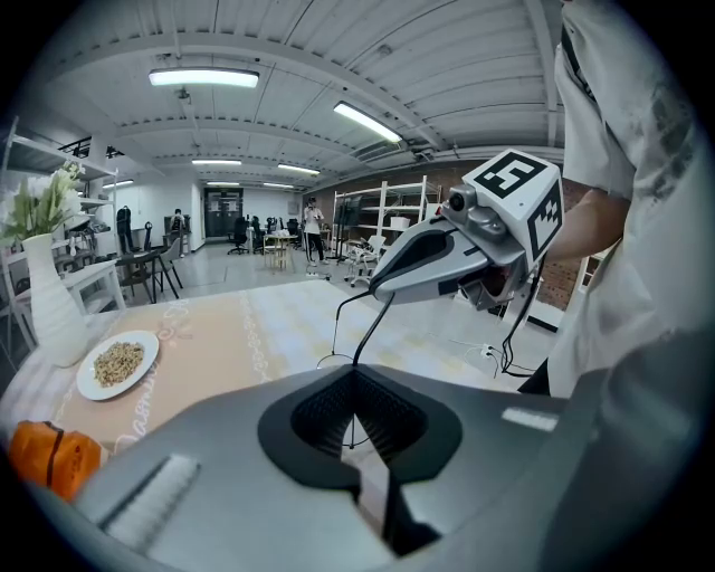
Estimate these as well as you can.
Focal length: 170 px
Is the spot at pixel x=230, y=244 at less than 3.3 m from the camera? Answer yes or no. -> No
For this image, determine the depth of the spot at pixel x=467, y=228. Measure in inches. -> Around 5.3 in
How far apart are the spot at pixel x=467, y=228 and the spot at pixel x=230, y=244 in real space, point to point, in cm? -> Around 670.6 cm
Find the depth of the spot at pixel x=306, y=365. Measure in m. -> Around 0.206 m
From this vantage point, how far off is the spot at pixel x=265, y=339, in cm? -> Around 24.4 cm
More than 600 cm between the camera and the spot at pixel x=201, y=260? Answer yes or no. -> No
